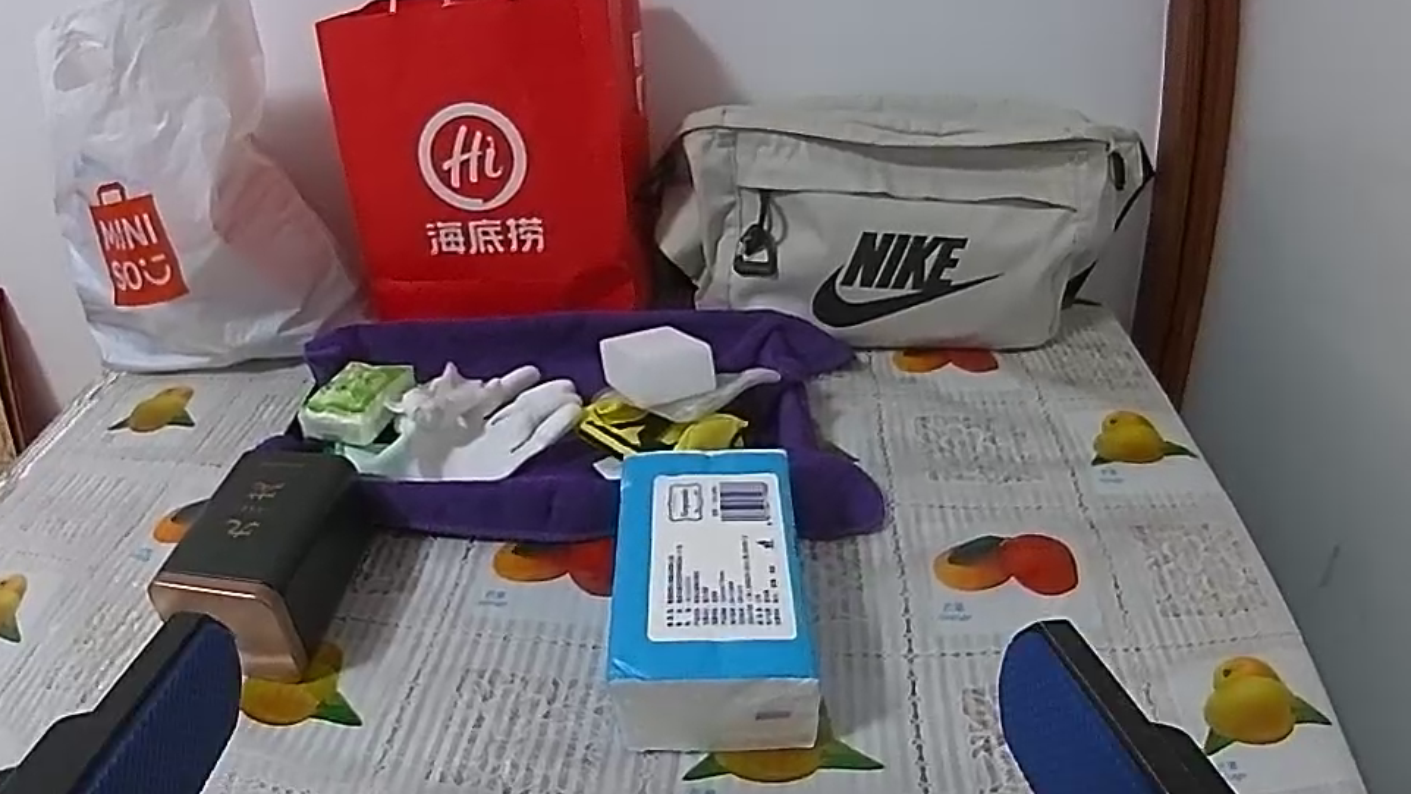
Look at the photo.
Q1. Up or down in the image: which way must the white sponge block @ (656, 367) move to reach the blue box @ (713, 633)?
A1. down

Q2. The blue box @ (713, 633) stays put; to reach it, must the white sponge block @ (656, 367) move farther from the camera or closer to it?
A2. closer

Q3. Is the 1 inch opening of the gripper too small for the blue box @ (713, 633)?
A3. yes

